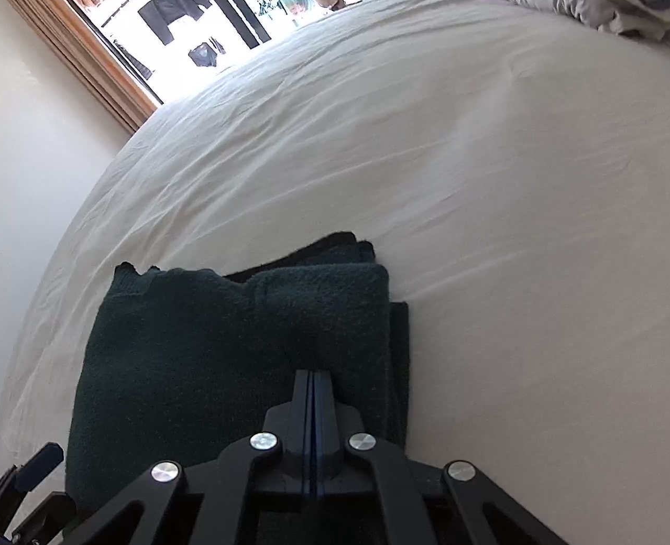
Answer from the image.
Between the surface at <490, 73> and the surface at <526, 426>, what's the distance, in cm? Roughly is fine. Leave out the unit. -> 34
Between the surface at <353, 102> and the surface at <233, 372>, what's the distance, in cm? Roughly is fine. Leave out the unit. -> 31
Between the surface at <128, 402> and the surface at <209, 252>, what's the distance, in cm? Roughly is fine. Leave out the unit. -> 15
